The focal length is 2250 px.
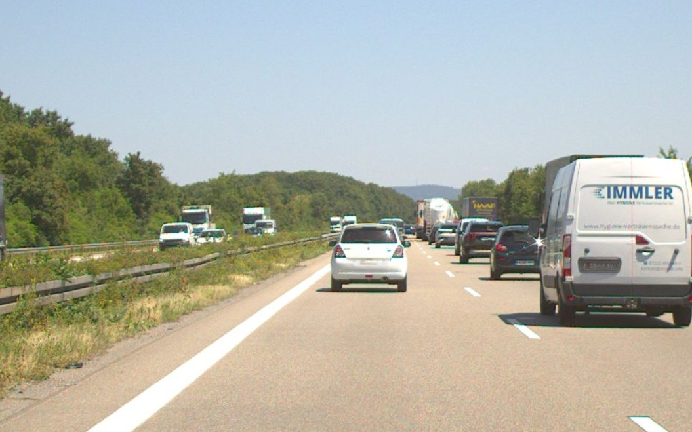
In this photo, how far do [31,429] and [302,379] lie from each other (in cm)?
566

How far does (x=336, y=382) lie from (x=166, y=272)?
20.5m

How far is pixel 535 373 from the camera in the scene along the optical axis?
22762 mm

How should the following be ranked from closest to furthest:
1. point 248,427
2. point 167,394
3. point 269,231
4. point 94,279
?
point 248,427, point 167,394, point 94,279, point 269,231

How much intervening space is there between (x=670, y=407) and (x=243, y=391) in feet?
12.7

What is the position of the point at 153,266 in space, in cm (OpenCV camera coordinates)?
(-333, 86, 3896)

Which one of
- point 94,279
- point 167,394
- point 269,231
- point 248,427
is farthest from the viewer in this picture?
point 269,231

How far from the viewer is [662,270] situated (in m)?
31.3

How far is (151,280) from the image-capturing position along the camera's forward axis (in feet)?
127

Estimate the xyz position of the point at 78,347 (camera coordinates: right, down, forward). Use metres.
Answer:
(-2.95, 1.44, 24.87)

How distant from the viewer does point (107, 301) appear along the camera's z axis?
31.1 m

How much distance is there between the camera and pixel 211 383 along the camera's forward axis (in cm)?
2090

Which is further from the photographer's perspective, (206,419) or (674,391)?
(674,391)

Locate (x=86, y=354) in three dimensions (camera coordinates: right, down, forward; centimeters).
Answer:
(-283, 150, 2458)

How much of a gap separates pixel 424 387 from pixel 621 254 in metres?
11.1

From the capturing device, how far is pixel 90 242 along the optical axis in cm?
3553

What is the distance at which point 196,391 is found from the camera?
2026 cm

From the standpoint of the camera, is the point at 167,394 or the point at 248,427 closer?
the point at 248,427

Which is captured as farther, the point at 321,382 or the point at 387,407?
the point at 321,382

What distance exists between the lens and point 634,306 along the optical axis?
31317 mm

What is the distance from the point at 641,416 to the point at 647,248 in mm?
13734

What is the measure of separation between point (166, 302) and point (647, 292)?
9.71 m

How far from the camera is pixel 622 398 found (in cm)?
1979
